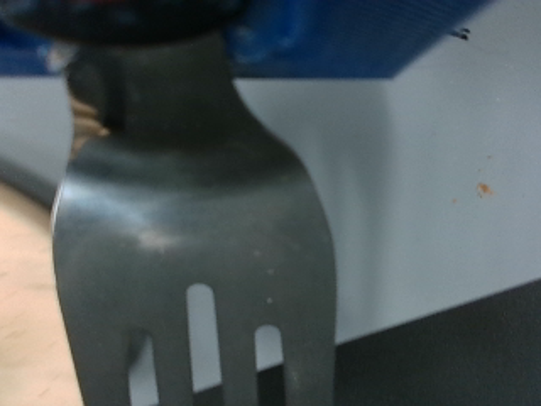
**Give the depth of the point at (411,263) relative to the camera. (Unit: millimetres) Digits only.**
169

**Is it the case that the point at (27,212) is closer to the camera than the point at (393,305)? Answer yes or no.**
yes

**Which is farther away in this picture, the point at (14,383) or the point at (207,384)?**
point at (207,384)

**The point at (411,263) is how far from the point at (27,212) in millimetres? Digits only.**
116

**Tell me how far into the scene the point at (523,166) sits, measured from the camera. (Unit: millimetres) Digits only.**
155

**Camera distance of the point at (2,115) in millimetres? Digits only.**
143

